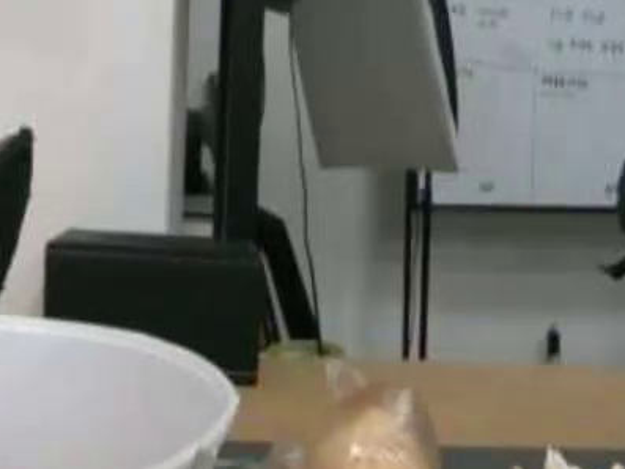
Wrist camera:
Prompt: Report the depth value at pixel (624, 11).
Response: Estimated at 3084 millimetres.

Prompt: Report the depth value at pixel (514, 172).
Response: Estimated at 3058 millimetres.

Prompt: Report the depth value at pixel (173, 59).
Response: Estimated at 833 millimetres.

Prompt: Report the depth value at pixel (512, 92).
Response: Estimated at 3046 millimetres.

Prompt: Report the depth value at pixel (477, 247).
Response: Estimated at 3216 millimetres.

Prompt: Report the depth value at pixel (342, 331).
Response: Estimated at 3118 millimetres.

